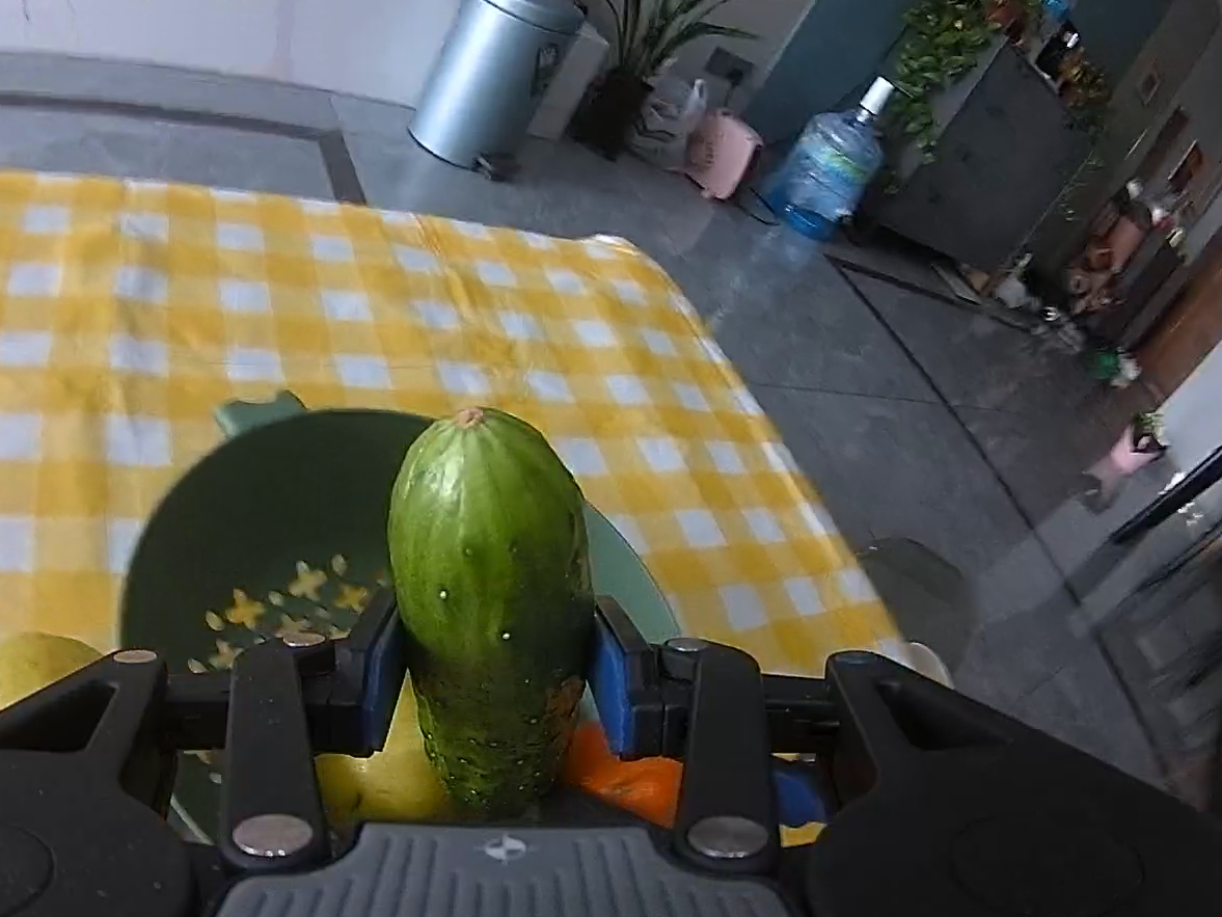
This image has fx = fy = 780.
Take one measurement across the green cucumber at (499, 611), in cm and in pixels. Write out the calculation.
Actual size ≈ 3.1 cm
Edges: (401, 619), (593, 605)
Size in the image = √((593 − 401)² + (619 − 605)²) = 193 px
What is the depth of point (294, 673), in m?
0.094
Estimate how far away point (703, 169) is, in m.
2.120
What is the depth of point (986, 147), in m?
2.364
